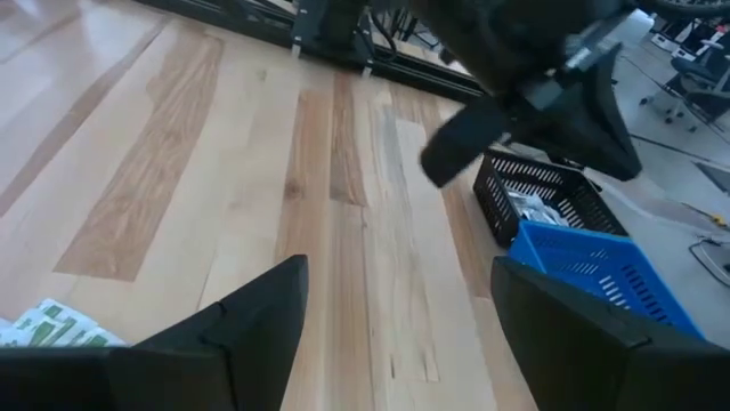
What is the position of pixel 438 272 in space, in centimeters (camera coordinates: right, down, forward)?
(6.7, 6.1, 34.5)

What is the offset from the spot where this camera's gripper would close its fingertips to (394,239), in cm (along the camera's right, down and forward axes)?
(1.6, 1.2, 24.5)

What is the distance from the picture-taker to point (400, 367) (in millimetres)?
269

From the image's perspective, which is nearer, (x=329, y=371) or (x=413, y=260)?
(x=329, y=371)

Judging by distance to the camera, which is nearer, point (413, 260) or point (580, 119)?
point (580, 119)

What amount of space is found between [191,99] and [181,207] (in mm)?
151

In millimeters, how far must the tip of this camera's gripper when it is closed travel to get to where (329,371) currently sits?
171

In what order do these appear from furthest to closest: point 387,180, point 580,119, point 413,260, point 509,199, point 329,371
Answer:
point 387,180, point 509,199, point 413,260, point 329,371, point 580,119

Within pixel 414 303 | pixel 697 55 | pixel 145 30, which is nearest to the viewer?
pixel 414 303

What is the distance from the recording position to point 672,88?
4.660 meters

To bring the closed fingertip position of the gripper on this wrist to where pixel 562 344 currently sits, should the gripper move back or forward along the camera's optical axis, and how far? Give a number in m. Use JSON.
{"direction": "back", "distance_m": 0.035}

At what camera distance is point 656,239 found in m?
2.444

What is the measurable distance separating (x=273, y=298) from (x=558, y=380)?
62 millimetres

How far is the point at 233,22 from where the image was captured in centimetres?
51.1

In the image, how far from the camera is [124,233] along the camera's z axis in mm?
263

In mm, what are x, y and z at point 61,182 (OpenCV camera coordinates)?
(-227, -18, 273)

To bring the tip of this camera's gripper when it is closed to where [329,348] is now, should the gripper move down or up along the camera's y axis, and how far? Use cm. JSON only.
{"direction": "down", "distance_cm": 8.1}

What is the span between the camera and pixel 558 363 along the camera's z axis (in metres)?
0.076

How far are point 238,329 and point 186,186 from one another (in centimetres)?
28.0

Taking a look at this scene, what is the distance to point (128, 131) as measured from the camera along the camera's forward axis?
12.93 inches

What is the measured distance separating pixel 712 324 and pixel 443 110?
2.380m

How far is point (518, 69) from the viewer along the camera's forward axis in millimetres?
219

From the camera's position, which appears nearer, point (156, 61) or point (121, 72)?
point (121, 72)

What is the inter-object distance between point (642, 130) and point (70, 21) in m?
4.631

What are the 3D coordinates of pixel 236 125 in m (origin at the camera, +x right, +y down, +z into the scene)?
(-0.136, -0.086, 0.386)

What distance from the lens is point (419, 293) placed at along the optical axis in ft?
1.050

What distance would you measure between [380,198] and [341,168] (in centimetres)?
5.4
